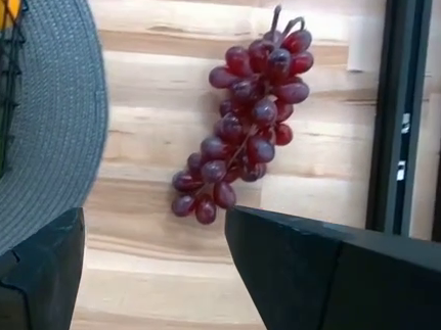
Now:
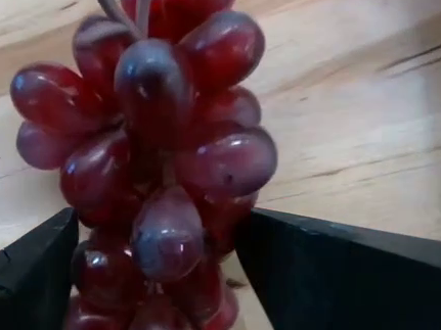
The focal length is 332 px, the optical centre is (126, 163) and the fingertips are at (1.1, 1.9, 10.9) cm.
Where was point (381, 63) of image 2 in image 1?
[342, 98]
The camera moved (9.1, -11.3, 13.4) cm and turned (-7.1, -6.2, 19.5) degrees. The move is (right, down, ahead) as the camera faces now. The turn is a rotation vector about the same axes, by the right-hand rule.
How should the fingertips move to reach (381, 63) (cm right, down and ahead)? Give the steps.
In image 1: (342, 98)
Lens distortion: small
Without the rotation = (342, 98) rotated by (7.1, 6.2, -19.5) degrees = (362, -38)
Disparity in y = -38 - 63 = -101 px
Pixels from centre = -38 - 163 = -201 px
Depth = (focal length × move down - pixels from centre × move ahead) / disparity = (332 × (-11.3) - (-201) × 13.4) / (-101) = (-3751.6 - (-2693.4)) / (-101) = -1058.2 / (-101) = 10.5 cm
Right of the camera = (x - centre x) × depth / focal length = (381 - 126) × 10.5 / 332 = 8.1 cm
Down from the camera = (y - centre y) × depth / focal length = (63 - 163) × 10.5 / 332 = -3.2 cm
From the fingertips = (right, down, depth) - fingertips = (8.1, -3.2, 10.5) - (1.1, 1.9, 10.9) = (7.0, -5.1, -0.4) cm
If I closed now, would that point be between the fingertips? no
